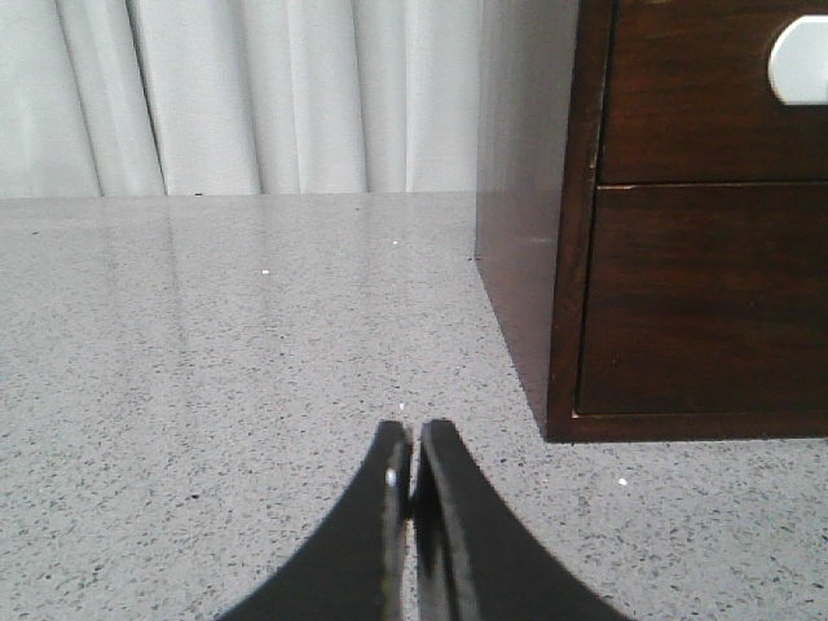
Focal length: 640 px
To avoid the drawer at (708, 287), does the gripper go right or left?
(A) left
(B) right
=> (A)
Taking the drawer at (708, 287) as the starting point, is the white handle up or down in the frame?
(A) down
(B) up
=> (B)
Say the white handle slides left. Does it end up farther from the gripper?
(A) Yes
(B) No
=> (B)
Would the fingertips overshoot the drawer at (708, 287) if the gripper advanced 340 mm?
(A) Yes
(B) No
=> (A)
